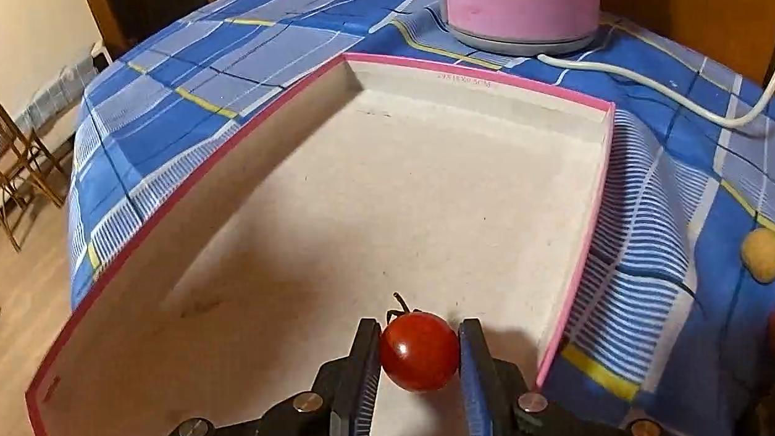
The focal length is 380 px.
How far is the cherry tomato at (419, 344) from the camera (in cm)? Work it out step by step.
Real size ≈ 2.6 cm
Opposite edges: (396, 385), (436, 315)
Size in pixels = √((436 - 396)² + (385 - 315)²) = 81 px
Depth = focal length · real size / size in pixels = 380 · 2.6 / 81 = 12.2 cm
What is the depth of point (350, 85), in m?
0.26
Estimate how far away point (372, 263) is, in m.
0.17
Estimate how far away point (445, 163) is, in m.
0.20
